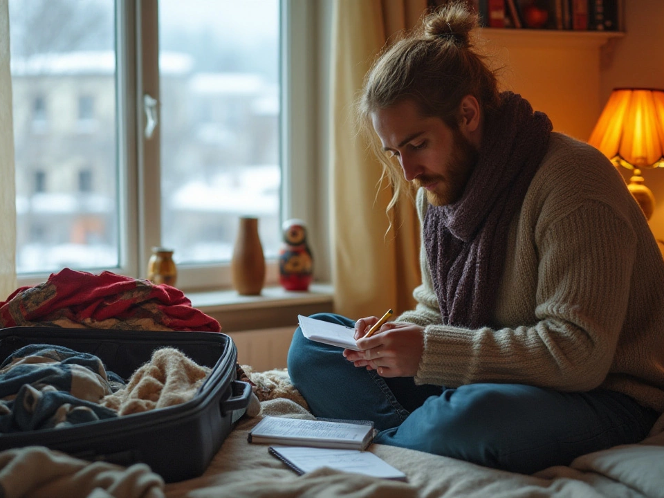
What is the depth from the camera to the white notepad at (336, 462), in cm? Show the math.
Edge pixels: (268, 448), (405, 477)
True size across the line of sight ~ 22.7 cm
Apparent size = sqrt((405 - 268)**2 + (477 - 448)**2) = 140 px
Focal length ~ 740 px
Depth = focal length * true size / apparent size = 740 * 22.7 / 140 = 120.0 cm
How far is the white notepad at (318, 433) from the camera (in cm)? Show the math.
Edge pixels: (252, 428), (372, 438)
True size across the line of sight ~ 21.5 cm
Apparent size = sqrt((372 - 252)**2 + (438 - 428)**2) = 120 px
Depth = focal length * true size / apparent size = 740 * 21.5 / 120 = 132.6 cm
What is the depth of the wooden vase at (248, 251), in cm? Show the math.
Edge pixels: (247, 216), (247, 295)
True size across the line of sight ~ 26.3 cm
Apparent size = 295 - 216 = 79 px
Depth = focal length * true size / apparent size = 740 * 26.3 / 79 = 246.4 cm
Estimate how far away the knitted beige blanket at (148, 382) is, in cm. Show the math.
Edge pixels: (119, 416), (186, 356)
True size across the line of sight ~ 15.2 cm
Apparent size = sqrt((186 - 119)**2 + (416 - 356)**2) = 90 px
Depth = focal length * true size / apparent size = 740 * 15.2 / 90 = 125.0 cm
